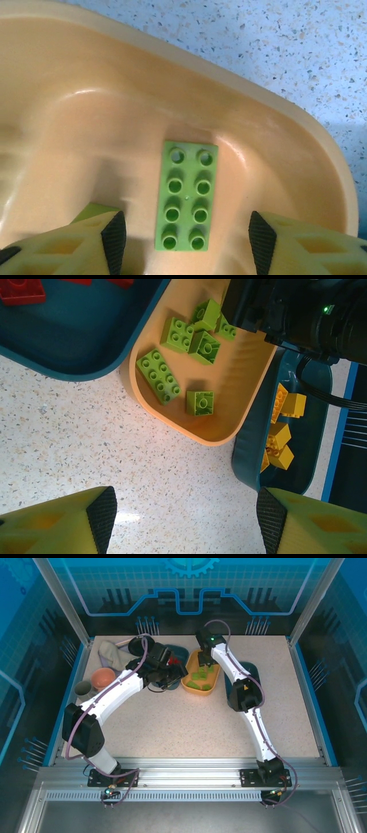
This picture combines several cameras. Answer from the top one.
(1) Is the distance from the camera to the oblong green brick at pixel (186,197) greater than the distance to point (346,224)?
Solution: Yes
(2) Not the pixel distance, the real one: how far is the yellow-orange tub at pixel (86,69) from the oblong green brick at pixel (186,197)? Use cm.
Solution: I'd say 8.9 centimetres.
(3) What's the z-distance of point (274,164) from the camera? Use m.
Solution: Around 0.124 metres.
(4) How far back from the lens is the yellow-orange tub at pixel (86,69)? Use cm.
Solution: 10.8 centimetres from the camera.
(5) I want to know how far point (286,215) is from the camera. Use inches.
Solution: The depth is 4.6 inches.
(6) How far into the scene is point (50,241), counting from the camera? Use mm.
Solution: Maybe 67 millimetres.
